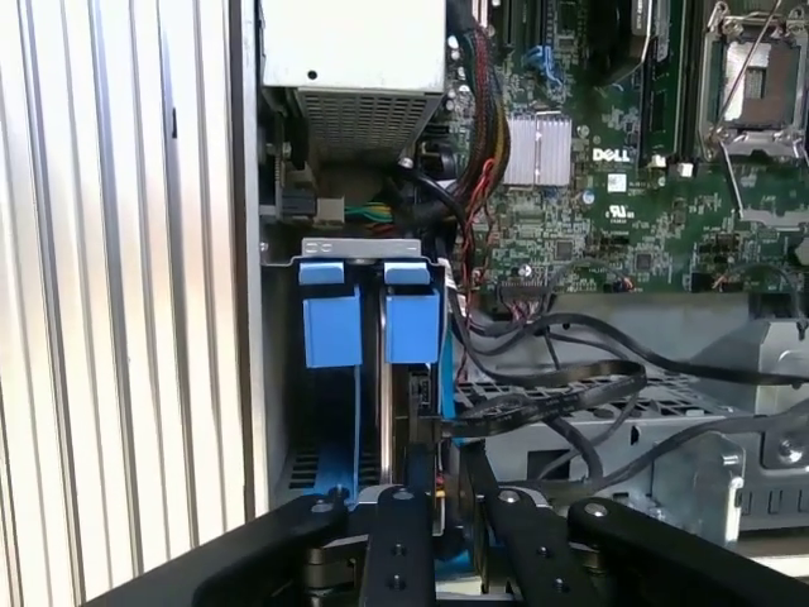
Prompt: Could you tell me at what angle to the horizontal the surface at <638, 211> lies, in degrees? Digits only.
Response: 3

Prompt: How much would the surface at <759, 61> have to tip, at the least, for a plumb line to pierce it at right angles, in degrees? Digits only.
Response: 1

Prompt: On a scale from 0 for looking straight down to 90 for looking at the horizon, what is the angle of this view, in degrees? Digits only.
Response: 9

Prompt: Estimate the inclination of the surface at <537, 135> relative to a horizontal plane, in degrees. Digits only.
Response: 5

